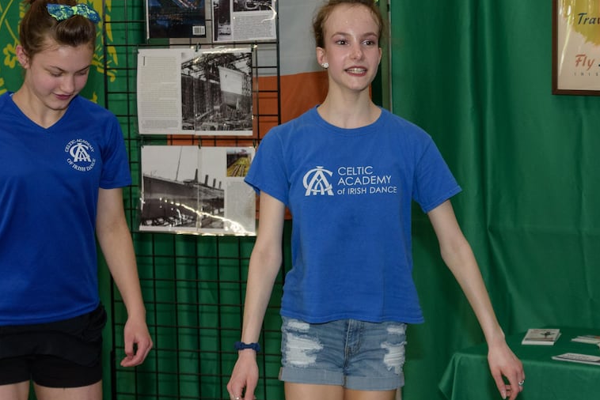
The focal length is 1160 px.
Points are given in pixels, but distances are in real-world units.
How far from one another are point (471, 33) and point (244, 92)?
792mm

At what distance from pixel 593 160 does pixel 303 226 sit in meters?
1.45

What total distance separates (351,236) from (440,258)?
1442mm

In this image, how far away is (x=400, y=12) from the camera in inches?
156

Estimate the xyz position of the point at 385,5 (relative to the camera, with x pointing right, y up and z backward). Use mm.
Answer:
(296, 670, -3949)

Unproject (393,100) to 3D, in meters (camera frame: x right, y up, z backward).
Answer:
(0.32, 0.35, -3.96)

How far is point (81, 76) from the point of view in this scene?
107 inches

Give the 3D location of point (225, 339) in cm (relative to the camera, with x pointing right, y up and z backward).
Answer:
(-28, -52, -436)

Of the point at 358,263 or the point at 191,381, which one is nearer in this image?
the point at 358,263

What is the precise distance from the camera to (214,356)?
439cm

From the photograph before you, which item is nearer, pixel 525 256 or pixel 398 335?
pixel 398 335

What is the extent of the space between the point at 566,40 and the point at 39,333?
194cm

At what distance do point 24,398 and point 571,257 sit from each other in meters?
1.87

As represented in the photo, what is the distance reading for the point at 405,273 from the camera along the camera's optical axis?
2.65 m

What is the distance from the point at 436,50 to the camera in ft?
12.9

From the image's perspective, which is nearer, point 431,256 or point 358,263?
point 358,263

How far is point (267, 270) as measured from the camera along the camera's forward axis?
8.60 ft

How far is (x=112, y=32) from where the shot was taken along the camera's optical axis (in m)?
4.32

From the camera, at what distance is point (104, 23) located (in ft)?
13.0

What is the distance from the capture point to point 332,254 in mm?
2613

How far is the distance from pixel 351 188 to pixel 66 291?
71 centimetres
